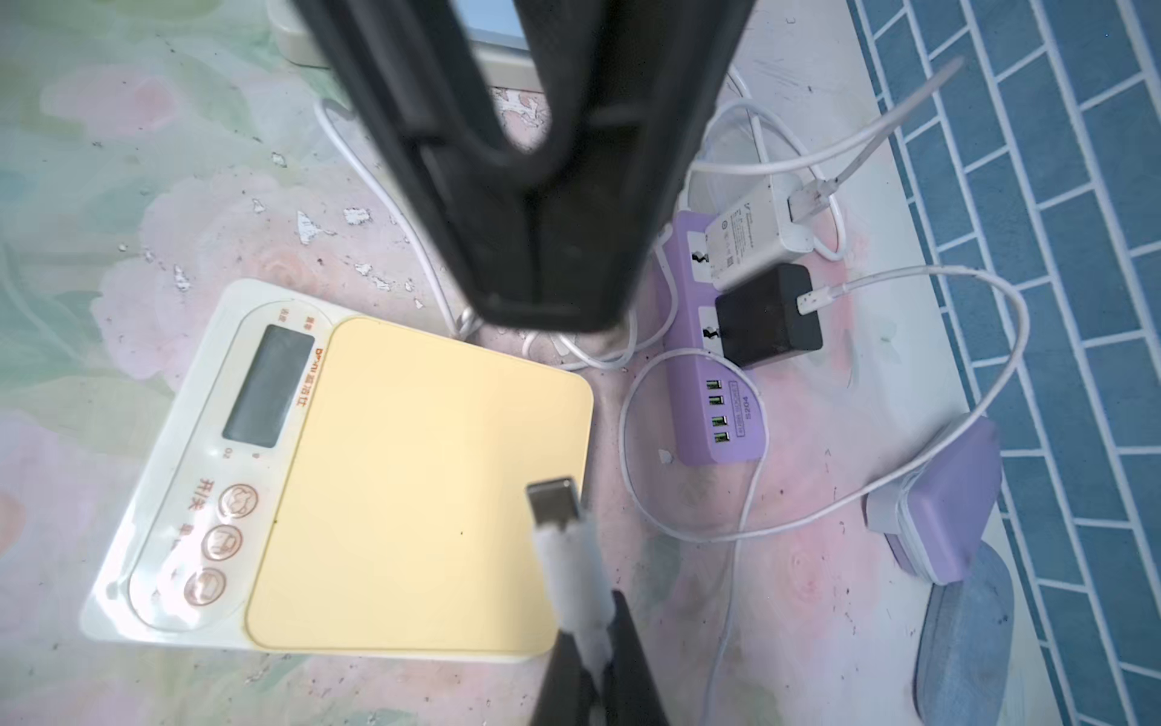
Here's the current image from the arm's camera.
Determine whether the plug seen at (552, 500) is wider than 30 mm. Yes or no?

No

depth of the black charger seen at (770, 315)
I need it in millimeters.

I'd say 236 mm.

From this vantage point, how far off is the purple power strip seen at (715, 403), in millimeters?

About 266 mm from the camera.

